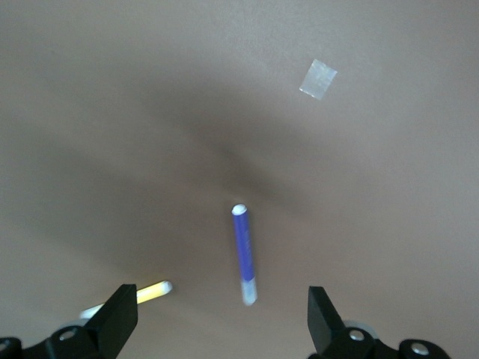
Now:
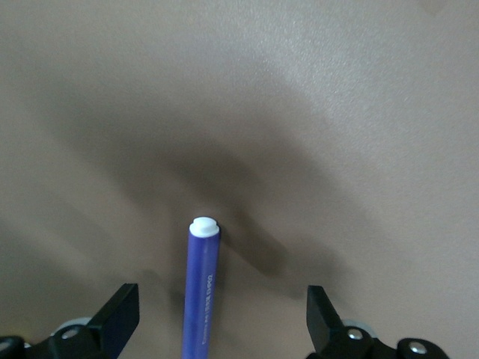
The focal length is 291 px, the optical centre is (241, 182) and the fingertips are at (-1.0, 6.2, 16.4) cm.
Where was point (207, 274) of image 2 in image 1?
[245, 228]
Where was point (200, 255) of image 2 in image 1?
[240, 223]
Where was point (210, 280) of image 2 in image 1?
[247, 233]
